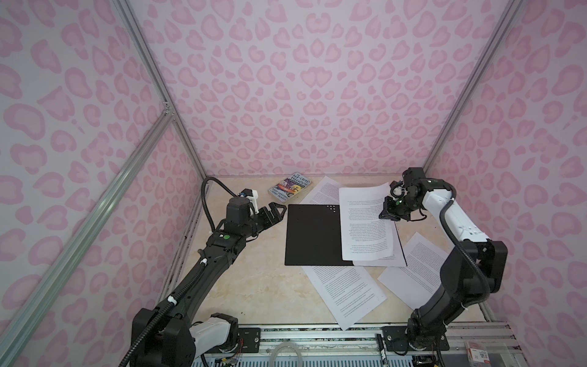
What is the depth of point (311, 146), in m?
1.13
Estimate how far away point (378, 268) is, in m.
0.91
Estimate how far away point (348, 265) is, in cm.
91.1
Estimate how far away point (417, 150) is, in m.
1.15
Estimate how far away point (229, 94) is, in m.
0.94
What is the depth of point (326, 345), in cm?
74.3
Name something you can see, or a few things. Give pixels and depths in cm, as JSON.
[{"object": "clear plastic tube loop", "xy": [300, 361], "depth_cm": 71.2}, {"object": "colourful paperback book", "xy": [291, 186], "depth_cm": 115.9}]
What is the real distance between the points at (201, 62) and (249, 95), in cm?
20.2
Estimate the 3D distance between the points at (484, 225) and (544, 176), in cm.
27.6
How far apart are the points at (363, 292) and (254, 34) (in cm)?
99.5
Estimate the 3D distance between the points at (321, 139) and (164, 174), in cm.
70.1
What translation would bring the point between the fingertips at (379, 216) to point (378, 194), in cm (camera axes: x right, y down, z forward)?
1.4, -8.6, 5.5
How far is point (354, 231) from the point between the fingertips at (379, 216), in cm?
11.1
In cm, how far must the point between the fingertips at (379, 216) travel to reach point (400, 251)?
20.2
